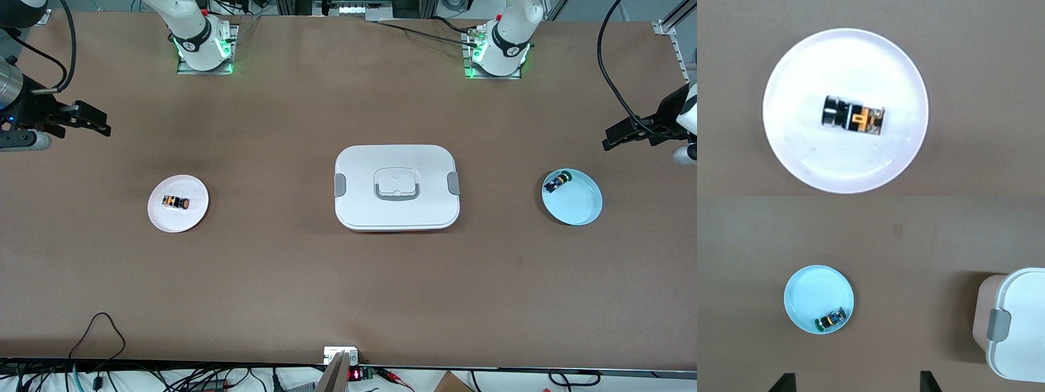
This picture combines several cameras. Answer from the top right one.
Before I do anything, I need to know how wide the plate near (x=847, y=164) is. (Unit: cm) No need to be exact. -> 18
